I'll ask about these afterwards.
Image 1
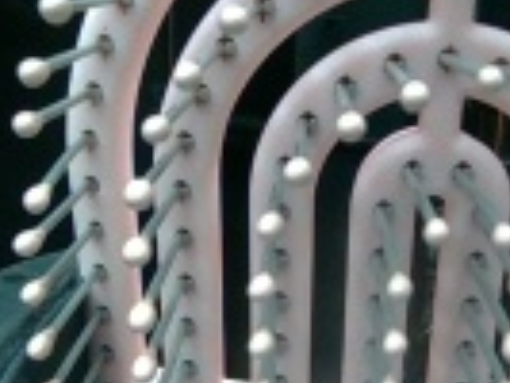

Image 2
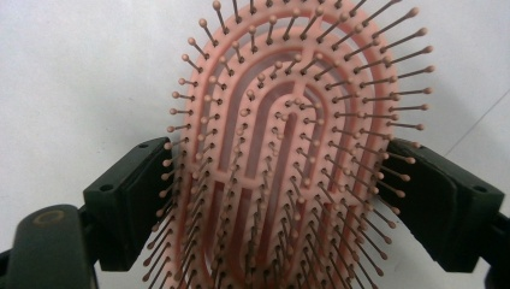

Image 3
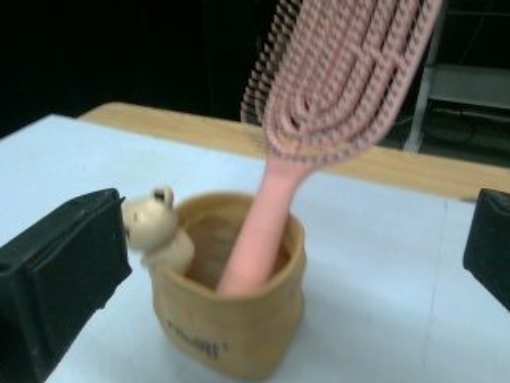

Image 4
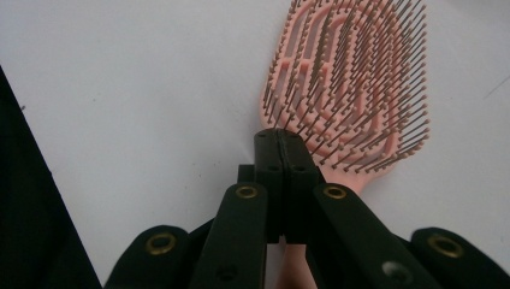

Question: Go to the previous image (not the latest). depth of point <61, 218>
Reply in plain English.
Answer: The camera is separated from point <61, 218> by 7.3 cm.

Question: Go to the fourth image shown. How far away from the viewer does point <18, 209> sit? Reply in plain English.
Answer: From the lens, point <18, 209> is about 10.3 cm away.

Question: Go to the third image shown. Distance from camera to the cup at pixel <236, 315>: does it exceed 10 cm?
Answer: yes

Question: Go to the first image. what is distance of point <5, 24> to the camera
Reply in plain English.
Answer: The scene depth at point <5, 24> is 133.9 cm.

